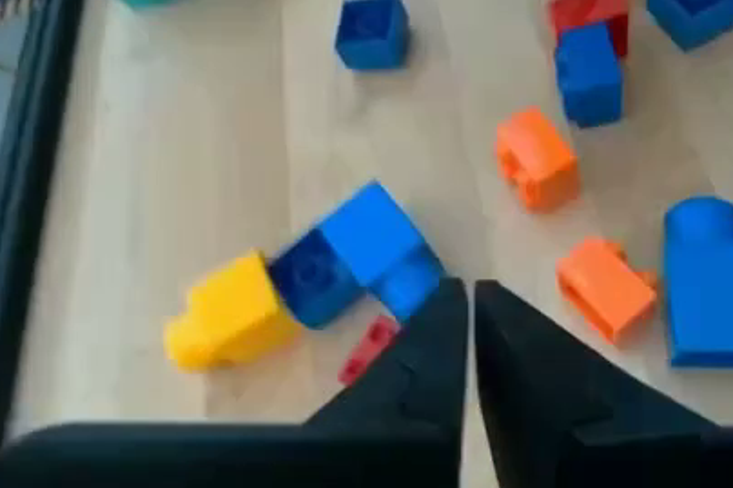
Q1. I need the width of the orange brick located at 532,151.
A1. Approx. 0.027 m

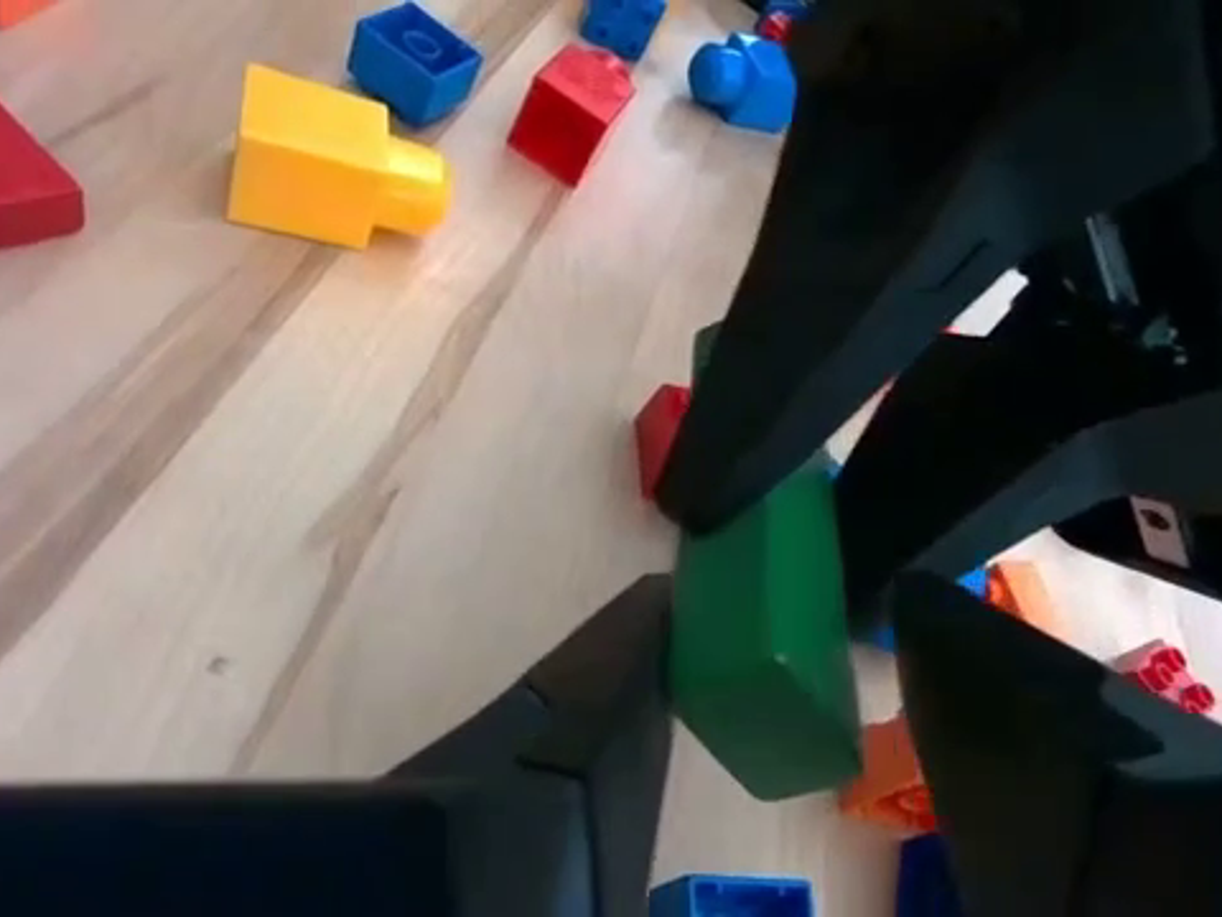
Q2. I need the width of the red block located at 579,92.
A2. Approx. 0.030 m

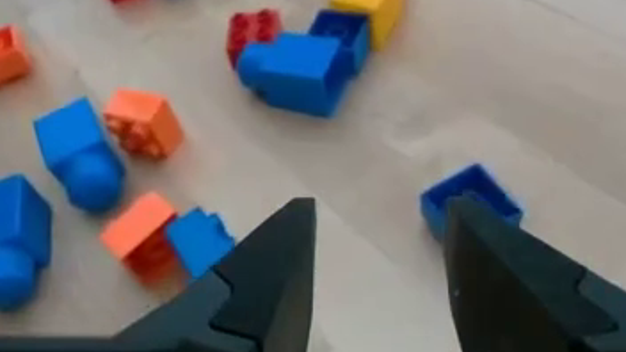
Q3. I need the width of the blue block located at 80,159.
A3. Approx. 0.030 m

